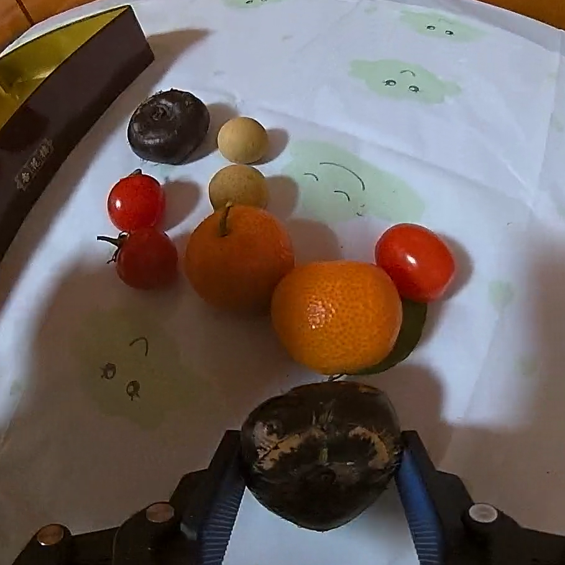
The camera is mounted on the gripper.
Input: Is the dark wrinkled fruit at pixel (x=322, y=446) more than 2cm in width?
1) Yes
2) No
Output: 1
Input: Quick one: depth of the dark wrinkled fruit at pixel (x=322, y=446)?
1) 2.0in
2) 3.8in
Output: 2
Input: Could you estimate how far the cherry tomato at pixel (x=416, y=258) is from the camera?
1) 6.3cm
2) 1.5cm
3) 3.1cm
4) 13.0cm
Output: 4
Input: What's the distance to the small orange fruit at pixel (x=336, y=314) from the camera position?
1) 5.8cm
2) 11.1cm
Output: 2
